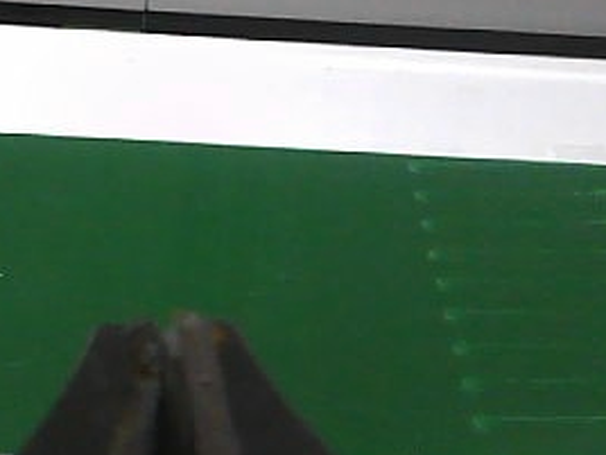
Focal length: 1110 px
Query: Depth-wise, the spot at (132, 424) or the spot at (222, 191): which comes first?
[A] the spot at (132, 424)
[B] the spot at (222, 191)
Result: A
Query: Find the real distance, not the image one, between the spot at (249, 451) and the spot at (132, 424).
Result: 1.1 cm.
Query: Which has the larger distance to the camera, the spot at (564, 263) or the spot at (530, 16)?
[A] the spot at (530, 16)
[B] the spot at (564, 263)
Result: A
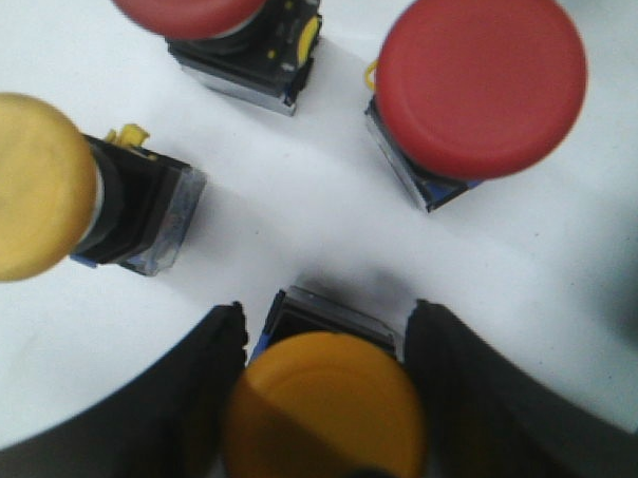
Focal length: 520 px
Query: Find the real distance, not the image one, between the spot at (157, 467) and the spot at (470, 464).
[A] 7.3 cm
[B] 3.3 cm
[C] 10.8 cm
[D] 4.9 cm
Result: D
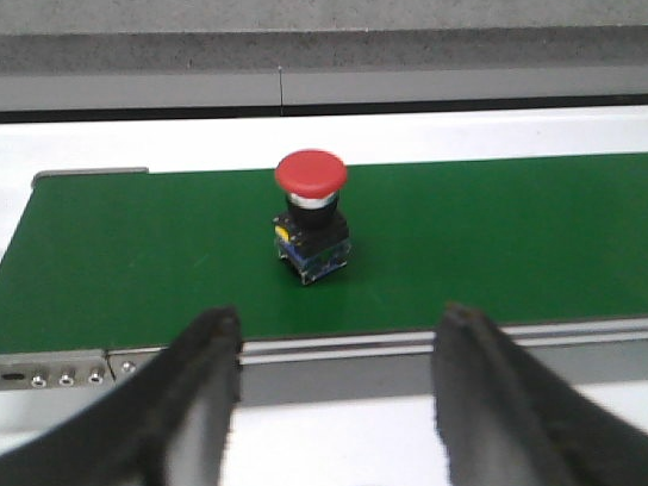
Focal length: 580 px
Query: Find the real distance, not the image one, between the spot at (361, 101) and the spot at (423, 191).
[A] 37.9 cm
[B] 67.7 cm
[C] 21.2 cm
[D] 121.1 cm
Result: C
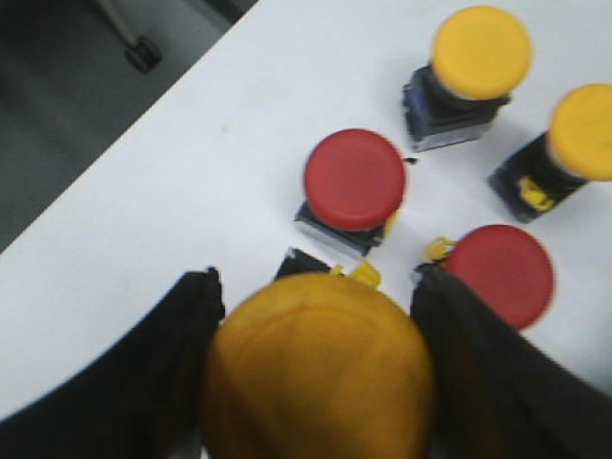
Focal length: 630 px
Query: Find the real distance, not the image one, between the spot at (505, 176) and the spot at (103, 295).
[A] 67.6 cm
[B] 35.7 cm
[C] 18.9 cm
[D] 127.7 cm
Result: C
